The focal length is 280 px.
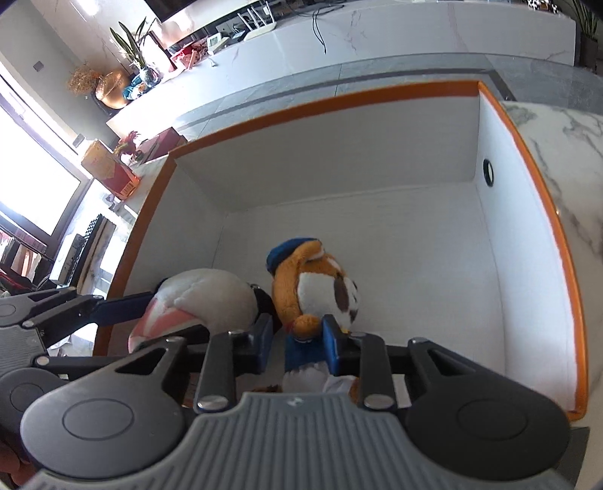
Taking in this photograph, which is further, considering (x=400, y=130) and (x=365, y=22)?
(x=365, y=22)

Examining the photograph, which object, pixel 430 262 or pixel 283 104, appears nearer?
pixel 430 262

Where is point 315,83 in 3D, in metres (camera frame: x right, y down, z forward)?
(0.093, -0.872, 1.261)

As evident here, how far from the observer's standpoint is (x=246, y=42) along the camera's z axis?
48.80 inches

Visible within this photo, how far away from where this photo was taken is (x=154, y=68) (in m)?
1.572

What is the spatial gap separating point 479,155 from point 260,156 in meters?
0.202

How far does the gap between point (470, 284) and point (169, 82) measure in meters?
2.047

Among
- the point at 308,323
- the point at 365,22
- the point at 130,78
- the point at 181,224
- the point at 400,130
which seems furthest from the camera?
the point at 130,78

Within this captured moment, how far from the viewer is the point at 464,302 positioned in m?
0.196

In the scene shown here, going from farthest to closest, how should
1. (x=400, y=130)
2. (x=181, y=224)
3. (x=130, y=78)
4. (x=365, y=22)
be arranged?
(x=130, y=78), (x=365, y=22), (x=181, y=224), (x=400, y=130)

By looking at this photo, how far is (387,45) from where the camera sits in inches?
43.85

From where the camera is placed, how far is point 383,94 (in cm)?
17.9

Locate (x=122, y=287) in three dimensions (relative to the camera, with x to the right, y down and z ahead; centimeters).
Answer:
(-14.7, 2.8, 20.4)

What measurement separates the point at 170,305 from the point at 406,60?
1.512 metres

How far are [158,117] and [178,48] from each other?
1.906 ft

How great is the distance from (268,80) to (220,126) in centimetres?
42.7

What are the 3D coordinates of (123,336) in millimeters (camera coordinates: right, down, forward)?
(-145, 69, 197)

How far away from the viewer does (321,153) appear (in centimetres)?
24.4

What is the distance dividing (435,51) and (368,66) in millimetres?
386

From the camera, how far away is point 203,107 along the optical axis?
1677mm

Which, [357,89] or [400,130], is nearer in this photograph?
[400,130]

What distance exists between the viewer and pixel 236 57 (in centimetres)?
134.0

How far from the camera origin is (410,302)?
0.214 meters
